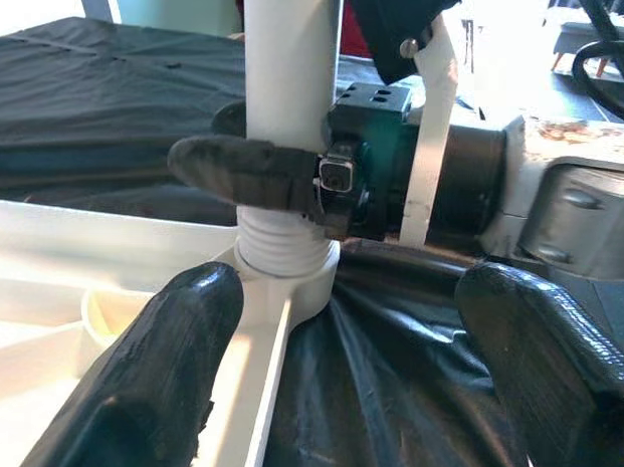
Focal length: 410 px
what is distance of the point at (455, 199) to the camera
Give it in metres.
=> 0.138 meters or so.
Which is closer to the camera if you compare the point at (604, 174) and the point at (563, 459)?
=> The point at (563, 459) is the nearer one.
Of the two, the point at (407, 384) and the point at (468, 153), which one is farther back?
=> The more distant is the point at (407, 384).
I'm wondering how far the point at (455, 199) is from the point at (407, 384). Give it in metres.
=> About 0.105 meters.
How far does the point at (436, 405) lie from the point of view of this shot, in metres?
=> Somewhere near 0.189 meters.
